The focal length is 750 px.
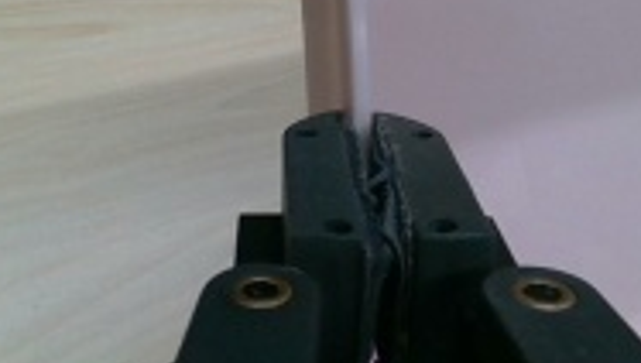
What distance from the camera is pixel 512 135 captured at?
19.1cm

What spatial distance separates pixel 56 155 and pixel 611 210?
21.8 centimetres

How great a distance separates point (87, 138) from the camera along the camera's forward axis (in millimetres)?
319

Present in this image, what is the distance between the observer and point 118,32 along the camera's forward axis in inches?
13.82

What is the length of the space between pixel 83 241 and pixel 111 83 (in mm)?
79

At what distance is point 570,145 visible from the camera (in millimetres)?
201

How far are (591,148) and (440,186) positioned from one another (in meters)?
0.13

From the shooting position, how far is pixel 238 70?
365mm

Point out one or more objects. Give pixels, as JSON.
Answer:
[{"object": "lid", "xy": [635, 56]}]

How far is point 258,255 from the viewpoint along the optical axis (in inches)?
3.56

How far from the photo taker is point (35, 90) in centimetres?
32.2

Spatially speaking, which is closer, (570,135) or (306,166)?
(306,166)

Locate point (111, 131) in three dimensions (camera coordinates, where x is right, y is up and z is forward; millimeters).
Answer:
(-92, 22, 324)

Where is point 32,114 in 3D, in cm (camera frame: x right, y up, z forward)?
(-12.5, 2.9, 31.6)

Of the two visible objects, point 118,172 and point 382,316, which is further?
point 118,172

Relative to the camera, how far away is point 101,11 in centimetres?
35.3

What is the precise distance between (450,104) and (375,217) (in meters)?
0.09

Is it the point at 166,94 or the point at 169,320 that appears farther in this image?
the point at 166,94
